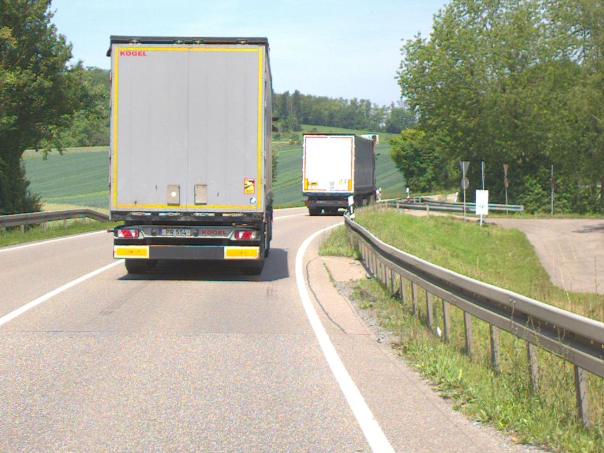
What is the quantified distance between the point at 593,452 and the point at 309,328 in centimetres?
1085

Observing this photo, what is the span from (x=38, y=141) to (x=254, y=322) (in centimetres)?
4847

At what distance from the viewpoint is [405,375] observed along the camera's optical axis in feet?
55.7

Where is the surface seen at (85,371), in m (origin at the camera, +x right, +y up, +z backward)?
(-1.81, -1.21, -16.93)

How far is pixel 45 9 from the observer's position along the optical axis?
221 feet

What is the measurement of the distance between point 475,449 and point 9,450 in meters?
2.76

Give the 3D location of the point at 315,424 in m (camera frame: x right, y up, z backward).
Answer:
(0.08, -1.28, -13.17)

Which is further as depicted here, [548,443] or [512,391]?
[512,391]

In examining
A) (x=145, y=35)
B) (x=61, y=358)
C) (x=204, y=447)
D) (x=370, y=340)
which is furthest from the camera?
(x=145, y=35)

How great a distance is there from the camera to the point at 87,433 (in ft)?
41.2

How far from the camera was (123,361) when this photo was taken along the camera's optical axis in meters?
17.8

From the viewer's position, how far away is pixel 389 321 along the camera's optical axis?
24.0 meters

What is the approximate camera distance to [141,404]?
1439 centimetres

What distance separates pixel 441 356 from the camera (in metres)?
18.2

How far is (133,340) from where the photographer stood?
20.1 m

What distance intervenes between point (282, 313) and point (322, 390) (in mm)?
9298

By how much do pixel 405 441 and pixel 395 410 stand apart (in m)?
1.86

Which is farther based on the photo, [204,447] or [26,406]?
[26,406]

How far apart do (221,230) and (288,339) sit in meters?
11.7

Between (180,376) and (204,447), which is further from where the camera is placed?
(180,376)

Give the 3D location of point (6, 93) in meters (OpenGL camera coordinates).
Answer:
(-9.61, 4.31, -65.58)

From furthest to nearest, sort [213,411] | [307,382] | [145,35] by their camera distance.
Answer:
[145,35]
[307,382]
[213,411]

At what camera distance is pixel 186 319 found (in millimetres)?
23626
